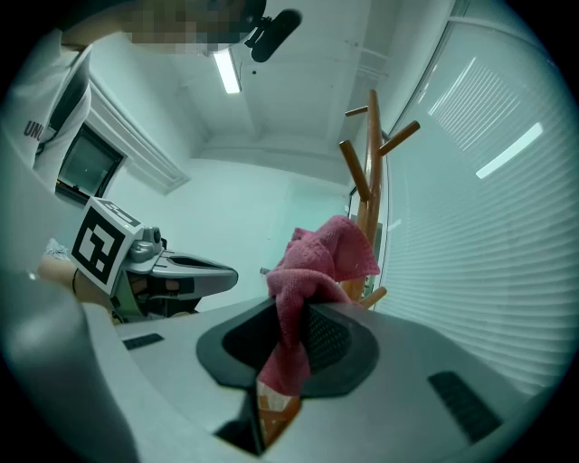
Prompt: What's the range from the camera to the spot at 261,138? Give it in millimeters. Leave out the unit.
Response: 2044

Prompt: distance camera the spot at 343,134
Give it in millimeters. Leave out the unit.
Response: 1594

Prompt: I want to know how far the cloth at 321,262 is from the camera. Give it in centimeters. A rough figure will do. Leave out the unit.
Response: 10

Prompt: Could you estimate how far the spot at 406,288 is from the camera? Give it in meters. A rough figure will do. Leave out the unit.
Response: 0.45

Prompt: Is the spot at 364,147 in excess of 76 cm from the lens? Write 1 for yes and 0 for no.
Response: 1

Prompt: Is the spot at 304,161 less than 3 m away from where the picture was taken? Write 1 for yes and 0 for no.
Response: 1

